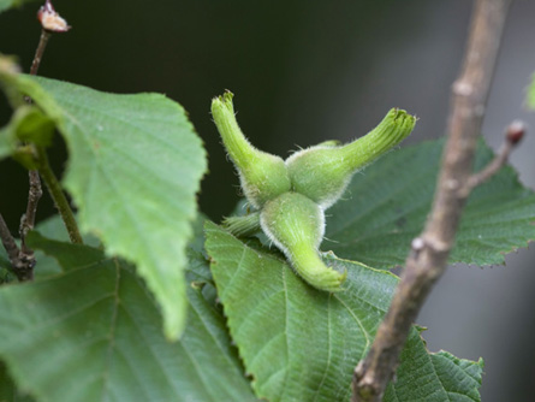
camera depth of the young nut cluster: 10.7 inches
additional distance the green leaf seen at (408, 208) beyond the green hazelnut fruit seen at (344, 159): 3.5 inches
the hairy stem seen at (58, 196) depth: 9.8 inches
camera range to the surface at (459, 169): 8.0 inches
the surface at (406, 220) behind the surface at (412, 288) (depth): 5.5 inches
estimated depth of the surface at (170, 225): 8.4 inches
